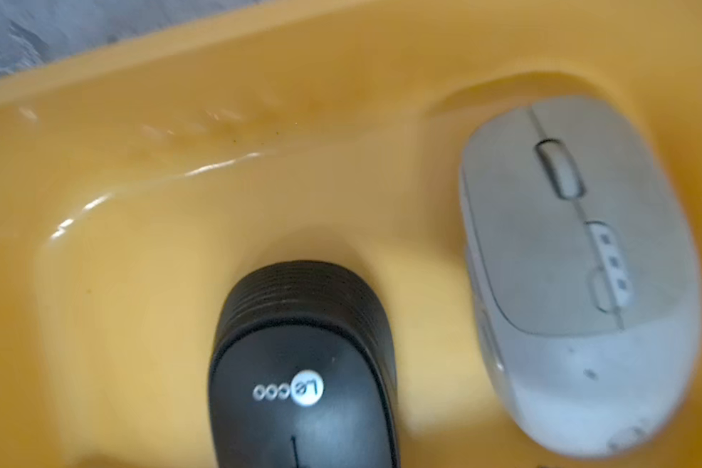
### Teleop here, how wide is the white mouse so I can set the jaws? Use mm. A rough figure will do.
~60 mm.

